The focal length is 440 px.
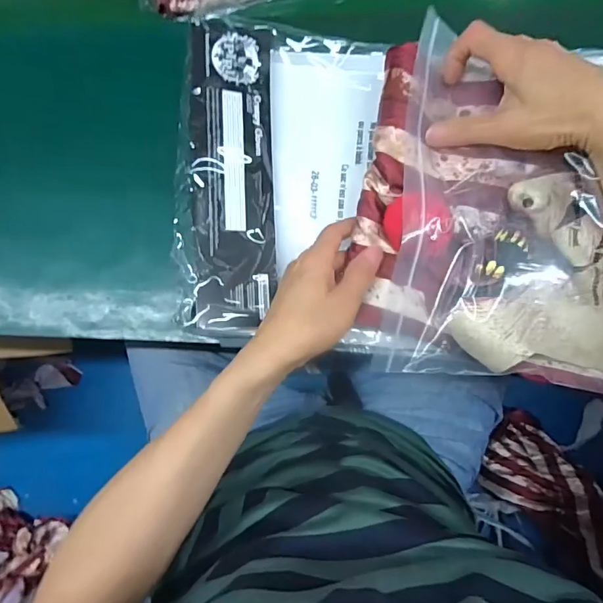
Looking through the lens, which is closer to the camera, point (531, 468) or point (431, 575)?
point (431, 575)

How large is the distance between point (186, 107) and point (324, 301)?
0.237 metres

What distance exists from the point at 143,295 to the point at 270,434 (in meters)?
0.208

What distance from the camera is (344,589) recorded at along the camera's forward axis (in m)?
0.262

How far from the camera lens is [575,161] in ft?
1.162

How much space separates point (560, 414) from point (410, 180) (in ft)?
3.420

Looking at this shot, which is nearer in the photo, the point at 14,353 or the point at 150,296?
the point at 150,296

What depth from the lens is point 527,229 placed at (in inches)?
14.47

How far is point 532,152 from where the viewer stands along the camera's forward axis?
1.204ft

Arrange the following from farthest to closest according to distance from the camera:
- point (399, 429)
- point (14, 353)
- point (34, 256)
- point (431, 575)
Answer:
1. point (14, 353)
2. point (399, 429)
3. point (34, 256)
4. point (431, 575)

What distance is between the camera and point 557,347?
1.215 ft

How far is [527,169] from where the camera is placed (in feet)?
1.242

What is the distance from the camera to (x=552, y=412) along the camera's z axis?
3.739 ft

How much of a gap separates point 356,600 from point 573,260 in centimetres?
29.6

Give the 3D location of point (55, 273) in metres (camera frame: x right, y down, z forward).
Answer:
(-0.257, -0.029, 0.463)

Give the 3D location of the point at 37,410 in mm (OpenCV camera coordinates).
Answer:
(-733, 302, 1232)

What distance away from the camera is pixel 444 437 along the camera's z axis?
21.30 inches

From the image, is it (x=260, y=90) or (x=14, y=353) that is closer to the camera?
(x=260, y=90)

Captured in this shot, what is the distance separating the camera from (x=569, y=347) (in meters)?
0.375

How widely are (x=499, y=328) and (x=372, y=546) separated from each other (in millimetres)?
192

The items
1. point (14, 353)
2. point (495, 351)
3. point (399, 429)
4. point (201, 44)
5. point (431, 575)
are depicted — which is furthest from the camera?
point (14, 353)

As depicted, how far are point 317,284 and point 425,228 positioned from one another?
94 mm

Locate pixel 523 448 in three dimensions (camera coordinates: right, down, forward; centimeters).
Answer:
(50.4, 33.5, 100.5)
